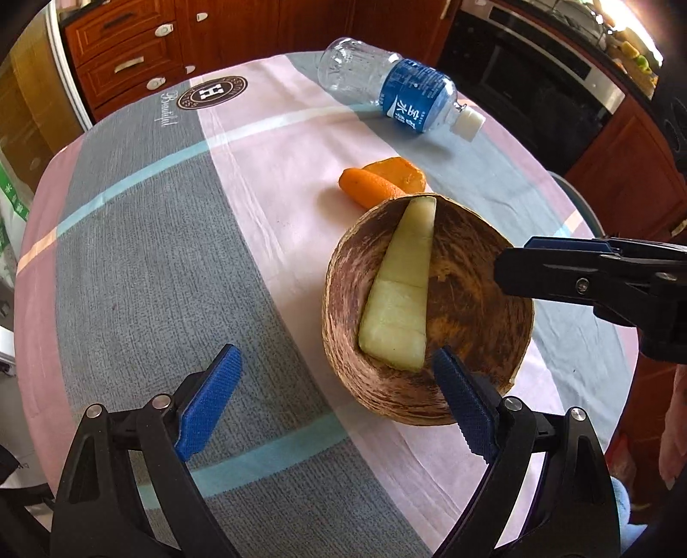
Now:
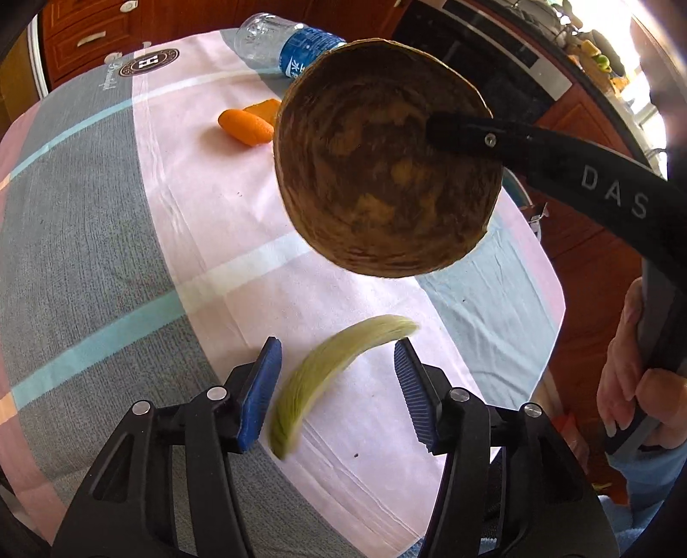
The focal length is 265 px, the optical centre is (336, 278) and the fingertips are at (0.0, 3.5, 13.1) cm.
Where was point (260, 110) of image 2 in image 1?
[384, 169]
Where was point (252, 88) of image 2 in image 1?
[355, 132]
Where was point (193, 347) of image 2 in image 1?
[358, 467]
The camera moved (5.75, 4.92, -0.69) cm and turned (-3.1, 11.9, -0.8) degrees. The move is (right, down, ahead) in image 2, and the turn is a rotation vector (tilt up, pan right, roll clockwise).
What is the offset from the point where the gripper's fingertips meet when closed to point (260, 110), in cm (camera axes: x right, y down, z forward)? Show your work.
In image 1: (384, 169)
Lens distortion: too large to triangulate
Estimated depth ≈ 16.0 cm
Right of the camera ≈ -5.6 cm
Down from the camera ≈ -12.4 cm
From the fingertips = (right, down, depth) - fingertips = (-5.6, -12.4, 16.0) - (0.0, 3.5, 13.1) = (-5.6, -15.9, 2.9) cm
Would the fingertips close on that exact spot? no
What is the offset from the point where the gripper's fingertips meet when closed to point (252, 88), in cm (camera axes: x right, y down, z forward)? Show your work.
In image 1: (355, 132)
Lens distortion: too large to triangulate
Estimated depth ≈ 19.3 cm
Right of the camera ≈ -8.0 cm
Down from the camera ≈ -18.0 cm
From the fingertips = (right, down, depth) - fingertips = (-8.0, -18.0, 19.3) - (0.0, 3.5, 13.1) = (-8.0, -21.5, 6.2) cm
Would the fingertips close on that exact spot? no
